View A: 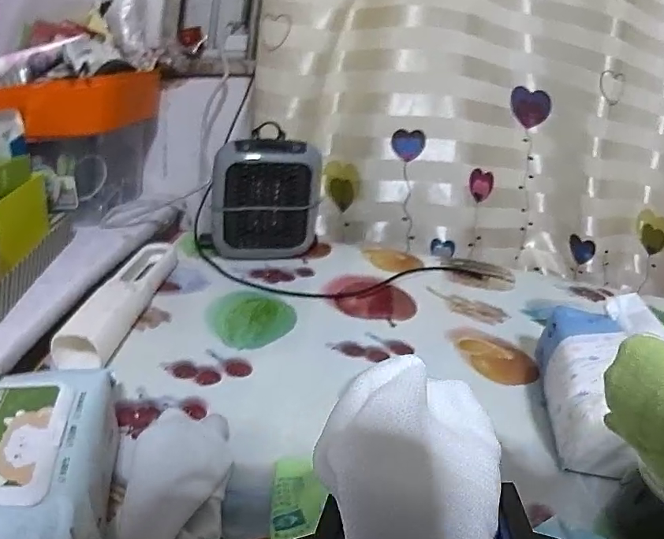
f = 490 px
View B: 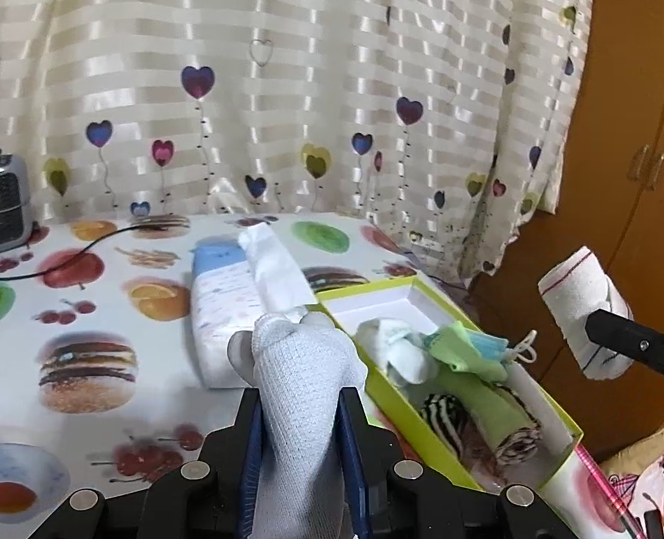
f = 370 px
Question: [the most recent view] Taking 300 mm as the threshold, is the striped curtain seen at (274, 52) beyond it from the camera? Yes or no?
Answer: yes

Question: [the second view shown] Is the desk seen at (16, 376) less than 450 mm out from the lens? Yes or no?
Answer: yes

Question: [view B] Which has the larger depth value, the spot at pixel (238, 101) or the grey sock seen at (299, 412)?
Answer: the spot at pixel (238, 101)

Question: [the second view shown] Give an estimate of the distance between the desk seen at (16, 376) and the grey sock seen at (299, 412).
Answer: 297 mm

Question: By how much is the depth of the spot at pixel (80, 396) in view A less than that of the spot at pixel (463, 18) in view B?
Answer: 433 mm

